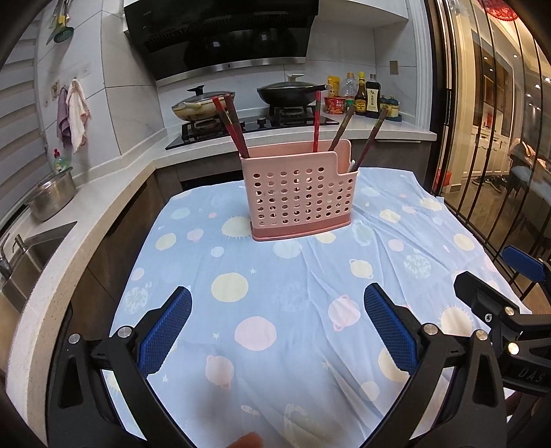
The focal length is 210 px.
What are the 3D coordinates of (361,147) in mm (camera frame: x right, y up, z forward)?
(364, 323, 807)

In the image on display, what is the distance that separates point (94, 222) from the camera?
35.7cm

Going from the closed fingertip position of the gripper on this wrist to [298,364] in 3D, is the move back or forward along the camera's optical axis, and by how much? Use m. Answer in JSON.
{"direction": "forward", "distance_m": 0.062}

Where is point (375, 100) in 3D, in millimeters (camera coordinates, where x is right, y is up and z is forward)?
(552, 686, 941)

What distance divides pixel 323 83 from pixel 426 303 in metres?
1.346

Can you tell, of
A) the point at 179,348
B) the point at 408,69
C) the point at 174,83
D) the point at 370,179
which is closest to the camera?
the point at 179,348

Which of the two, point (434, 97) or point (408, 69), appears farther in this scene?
point (408, 69)

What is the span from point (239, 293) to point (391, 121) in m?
1.189

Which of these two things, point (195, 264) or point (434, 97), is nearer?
point (195, 264)

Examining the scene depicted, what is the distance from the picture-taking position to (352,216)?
0.398 meters

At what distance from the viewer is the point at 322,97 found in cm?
116.4

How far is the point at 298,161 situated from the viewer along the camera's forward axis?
28.5cm

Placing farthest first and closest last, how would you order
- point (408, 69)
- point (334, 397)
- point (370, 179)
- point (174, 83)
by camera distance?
point (174, 83) → point (408, 69) → point (370, 179) → point (334, 397)

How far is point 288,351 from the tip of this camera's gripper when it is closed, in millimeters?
132

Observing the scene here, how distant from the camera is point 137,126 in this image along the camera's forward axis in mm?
776

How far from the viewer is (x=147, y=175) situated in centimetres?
64.1

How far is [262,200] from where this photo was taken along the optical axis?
320 mm

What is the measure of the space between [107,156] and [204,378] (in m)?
0.885

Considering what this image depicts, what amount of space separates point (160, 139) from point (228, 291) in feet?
3.693

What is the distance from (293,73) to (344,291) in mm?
1282

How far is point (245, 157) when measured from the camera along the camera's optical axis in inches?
11.11

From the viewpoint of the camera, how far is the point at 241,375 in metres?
0.185

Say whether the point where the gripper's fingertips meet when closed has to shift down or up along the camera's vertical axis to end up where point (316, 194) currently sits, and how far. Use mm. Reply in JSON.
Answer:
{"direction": "up", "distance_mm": 81}

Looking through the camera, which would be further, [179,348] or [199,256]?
[199,256]

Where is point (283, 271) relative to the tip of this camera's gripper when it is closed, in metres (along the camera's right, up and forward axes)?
(0.011, -0.034, 0.173)

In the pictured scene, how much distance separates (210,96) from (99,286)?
0.862 metres

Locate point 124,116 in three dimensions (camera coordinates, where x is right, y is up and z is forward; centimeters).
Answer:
(-65.0, 46.2, 65.1)
